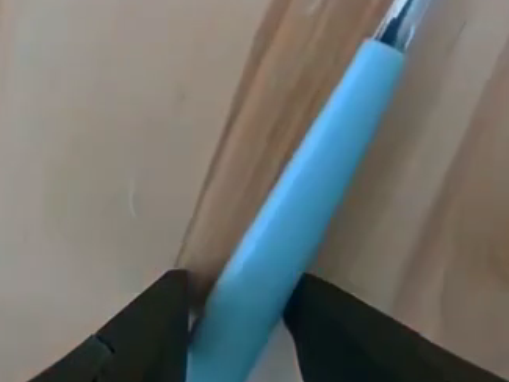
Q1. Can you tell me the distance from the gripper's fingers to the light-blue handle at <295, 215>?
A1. My estimate: 26 mm.

